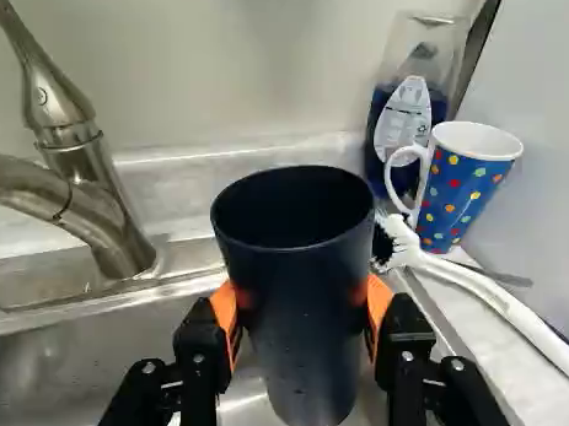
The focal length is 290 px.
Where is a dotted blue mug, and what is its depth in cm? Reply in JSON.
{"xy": [467, 157], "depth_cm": 28.0}
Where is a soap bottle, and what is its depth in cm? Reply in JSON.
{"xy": [413, 92], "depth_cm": 32.3}
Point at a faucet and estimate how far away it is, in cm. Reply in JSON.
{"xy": [76, 194], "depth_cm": 21.9}
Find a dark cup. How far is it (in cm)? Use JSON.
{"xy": [293, 227], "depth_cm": 18.6}
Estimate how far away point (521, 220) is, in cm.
31.4
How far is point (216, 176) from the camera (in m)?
0.379
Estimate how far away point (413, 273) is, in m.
0.349
